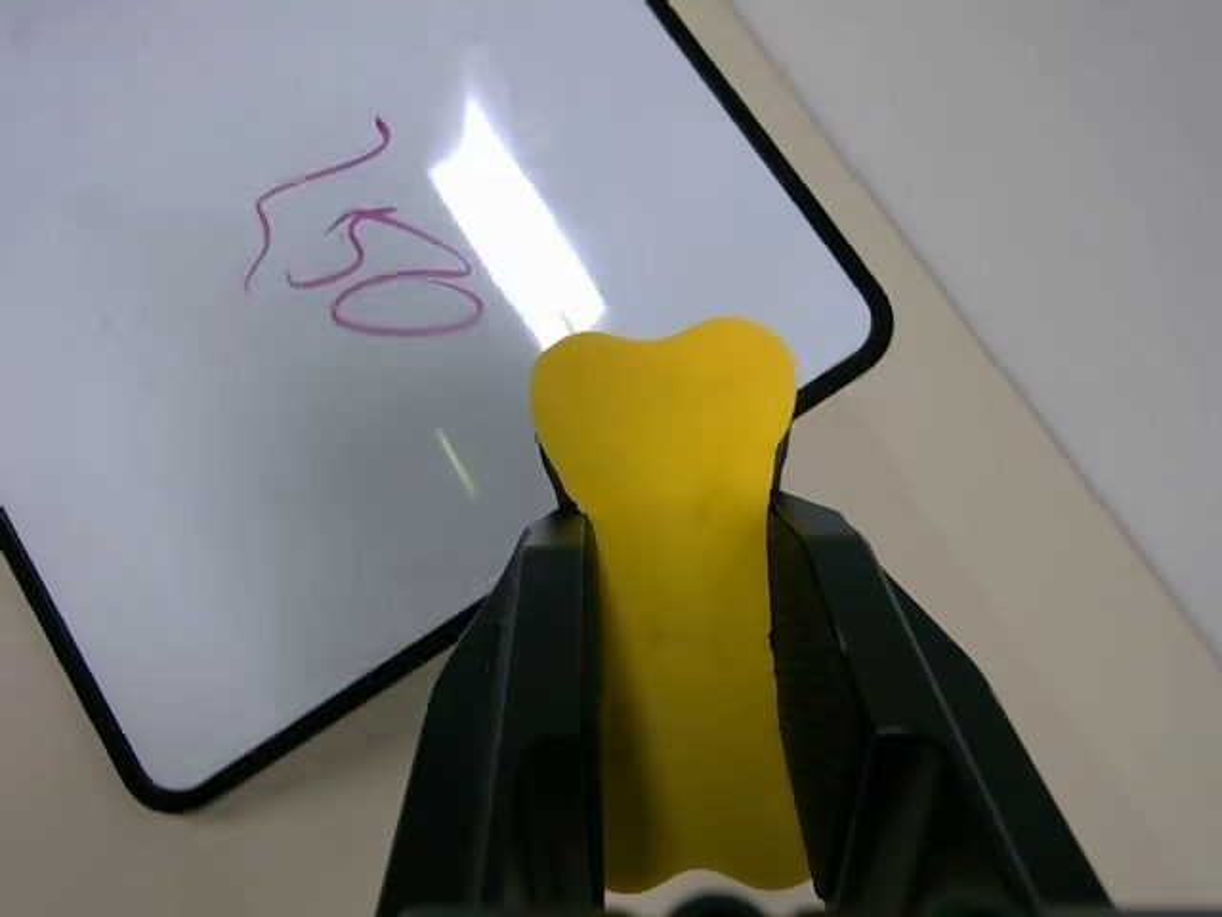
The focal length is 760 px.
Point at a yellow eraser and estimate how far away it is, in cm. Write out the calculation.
Pixel: (667, 440)
Edges: (661, 338), (675, 873)
Apparent size = sqrt((675 - 661)^2 + (873 - 338)^2) = 535 px
Real size ≈ 6.4 cm
Depth = focal length * real size / apparent size = 760 * 6.4 / 535 = 9.1 cm
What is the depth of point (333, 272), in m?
0.180
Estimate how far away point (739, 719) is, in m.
0.086
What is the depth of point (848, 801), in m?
0.066
